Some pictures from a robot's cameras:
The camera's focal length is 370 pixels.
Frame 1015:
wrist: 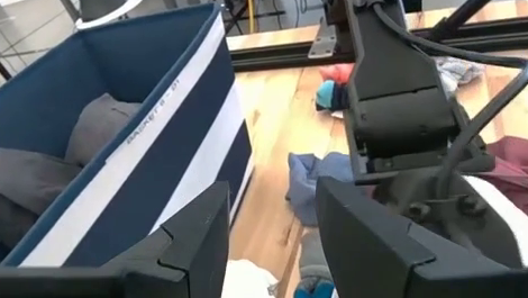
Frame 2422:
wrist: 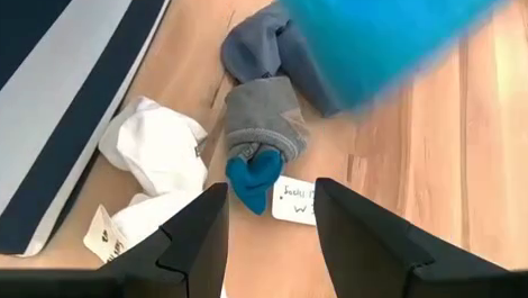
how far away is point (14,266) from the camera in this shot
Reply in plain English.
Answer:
About 263 mm.
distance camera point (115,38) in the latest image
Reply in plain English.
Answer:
Point (115,38) in the latest image sits about 259 mm away.
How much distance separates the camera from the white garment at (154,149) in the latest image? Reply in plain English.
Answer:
276 mm from the camera.
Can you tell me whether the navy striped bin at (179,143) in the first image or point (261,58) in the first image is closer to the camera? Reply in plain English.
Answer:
The navy striped bin at (179,143) in the first image is closer.
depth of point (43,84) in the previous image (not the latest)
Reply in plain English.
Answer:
It's roughly 482 mm from the lens.
